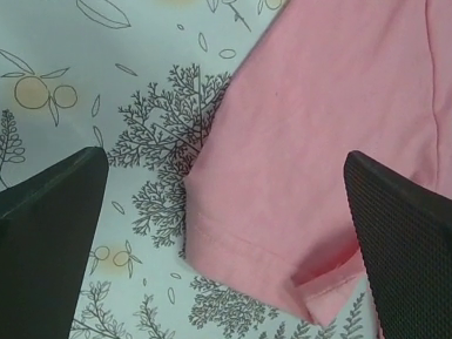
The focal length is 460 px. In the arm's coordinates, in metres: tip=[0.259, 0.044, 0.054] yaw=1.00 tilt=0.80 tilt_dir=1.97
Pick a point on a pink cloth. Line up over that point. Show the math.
Pink cloth: at (439, 45)
Spot straight below the gripper: (172, 129)
Offset right in the picture ≈ 0.151 m
Offset up in the picture ≈ 0.027 m
Picture right, in the arm's axes = (cos(yaw), sin(yaw)) = (cos(1.00), sin(1.00)) = (0.540, 0.841)
Picture up, in the arm's axes = (-sin(yaw), cos(yaw)) = (-0.841, 0.540)
Move = offset right × picture right + offset up × picture up = 0.151 × (0.540, 0.841) + 0.027 × (-0.841, 0.540) = (0.059, 0.142) m
Target = tip + move = (0.259, 0.044) + (0.059, 0.142) = (0.318, 0.186) m
Distance to move = √(0.059² + 0.142²) = 0.154 m
Lined up already (within 0.02 m)? 0.154 ≥ 0.02, so no
